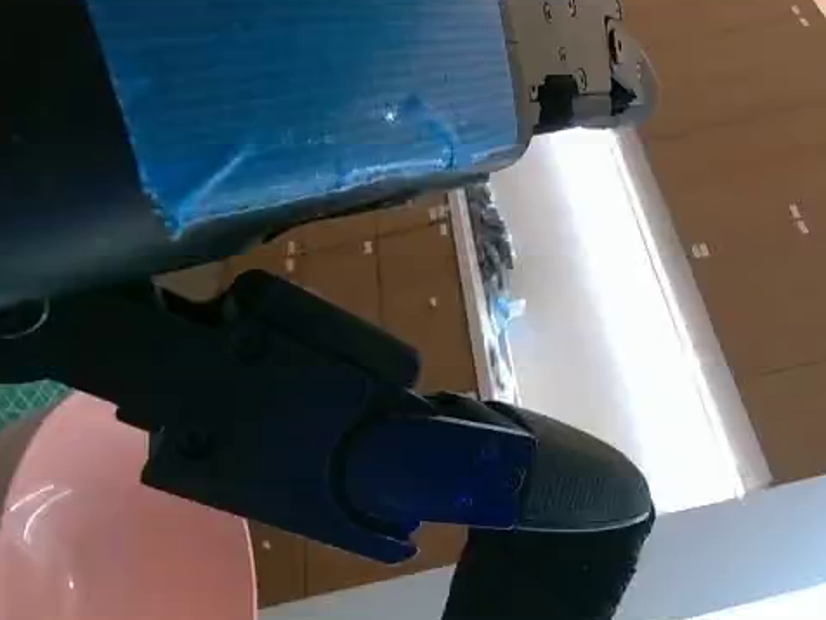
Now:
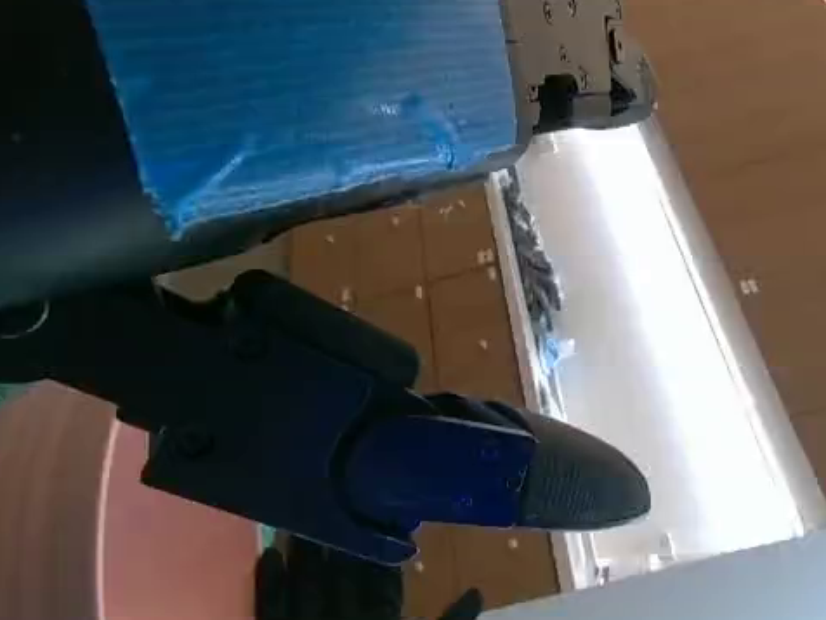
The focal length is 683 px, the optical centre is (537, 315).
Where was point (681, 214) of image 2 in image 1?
[636, 175]
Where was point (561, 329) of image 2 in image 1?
[512, 288]
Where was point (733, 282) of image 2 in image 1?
[683, 244]
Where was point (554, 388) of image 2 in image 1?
[504, 347]
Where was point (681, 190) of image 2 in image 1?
[636, 151]
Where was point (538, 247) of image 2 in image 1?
[492, 204]
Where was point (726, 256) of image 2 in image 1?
[679, 219]
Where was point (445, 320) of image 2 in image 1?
[394, 276]
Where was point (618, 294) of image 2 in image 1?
[571, 254]
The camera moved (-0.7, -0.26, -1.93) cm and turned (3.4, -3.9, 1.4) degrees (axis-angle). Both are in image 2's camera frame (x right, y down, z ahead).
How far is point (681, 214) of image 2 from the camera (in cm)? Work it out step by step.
Match in image 1: (636, 175)
Lens distortion: small
Corrected for the turn = (636, 175) rotated by (-3.4, 3.9, -1.4) degrees = (680, 212)
Parallax in y = 212 − 214 = -2 px, too small to triangulate
Estimated depth ≈ 244.7 cm
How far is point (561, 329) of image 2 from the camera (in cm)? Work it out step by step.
Match in image 1: (512, 288)
Lens distortion: small
Corrected for the turn = (512, 288) rotated by (-3.4, 3.9, -1.4) degrees = (558, 329)
Parallax in x = 558 − 561 = -3 px, too small to triangulate
Estimated depth ≈ 264.0 cm
